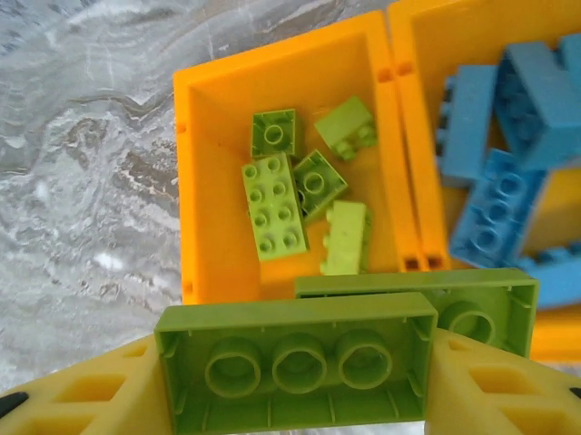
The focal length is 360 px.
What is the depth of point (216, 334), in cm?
8.0
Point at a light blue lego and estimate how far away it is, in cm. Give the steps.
Position in the image: (468, 92)
Edges: (454, 186), (472, 65)
Apparent span = sqrt((472 - 454)^2 + (186 - 65)^2) = 122 px
True span: about 6.7 cm
Distance from the camera = focal length * true span / apparent span = 360 * 6.7 / 122 = 19.8 cm
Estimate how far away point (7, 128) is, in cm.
36.8
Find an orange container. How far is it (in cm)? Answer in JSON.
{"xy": [310, 72], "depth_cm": 19.7}
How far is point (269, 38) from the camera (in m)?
0.276
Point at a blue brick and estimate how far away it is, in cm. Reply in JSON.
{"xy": [495, 219], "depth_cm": 19.0}
